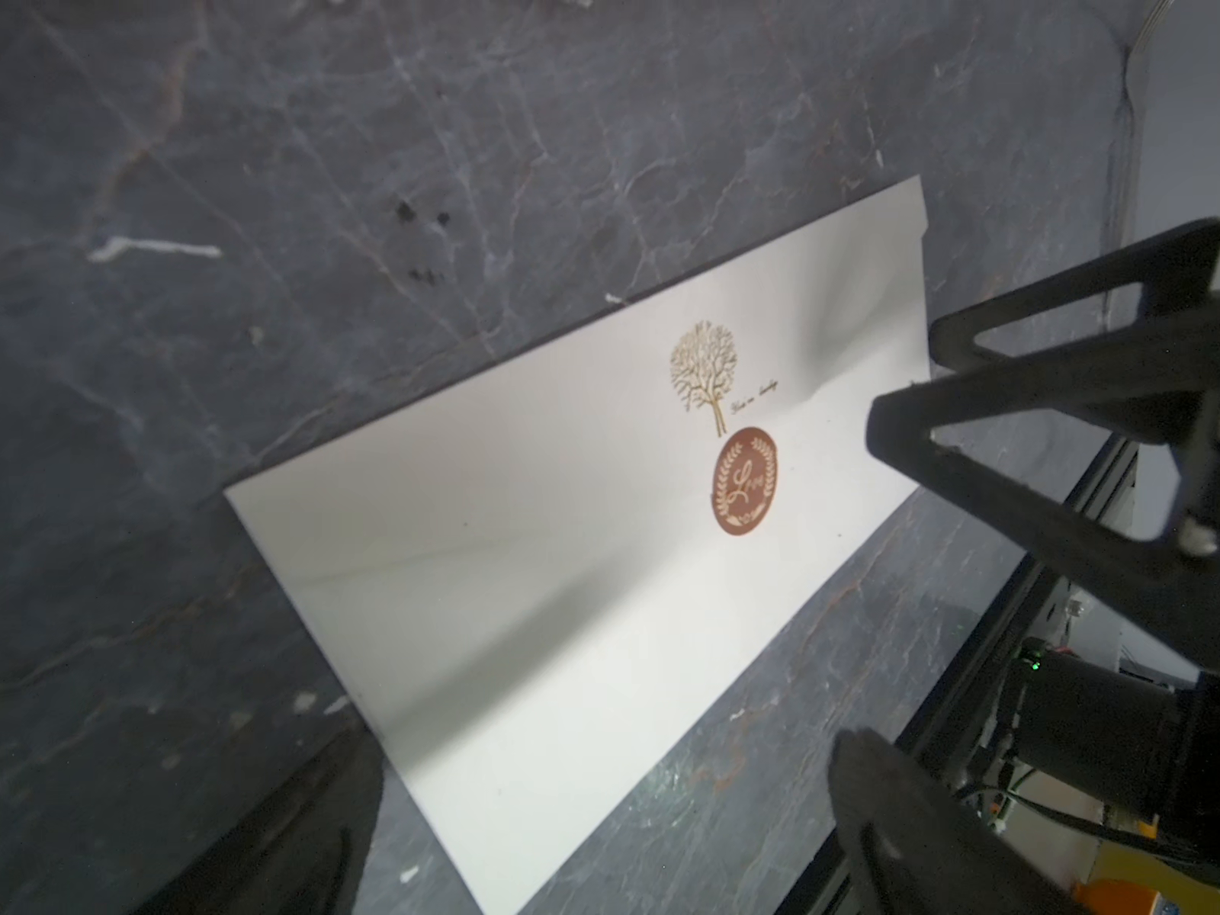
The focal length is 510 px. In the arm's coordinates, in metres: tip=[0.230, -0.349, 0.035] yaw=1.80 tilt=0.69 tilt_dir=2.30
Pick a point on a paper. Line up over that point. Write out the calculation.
Paper: pixel (538, 557)
Where the gripper would land: (532, 679)
Gap right in the picture ≈ 0.002 m
Gap up in the picture ≈ 0.026 m
Picture right, in the arm's axes = (cos(yaw), sin(yaw)) = (cos(1.80), sin(1.80)) = (-0.227, 0.974)
Picture up, in the arm's axes = (-sin(yaw), cos(yaw)) = (-0.974, -0.227)
Move = gap right * picture right + gap up * picture up = 0.002 * (-0.227, 0.974) + 0.026 * (-0.974, -0.227) = (-0.026, -0.004) m
Target = tip + move = (0.230, -0.349) + (-0.026, -0.004) = (0.204, -0.353) m
Distance to move = sqrt((-0.026)^2 + (-0.004)^2) = 0.026 m
Lined up to begin with (within 0.02 m)? 0.026 >= 0.02, so no
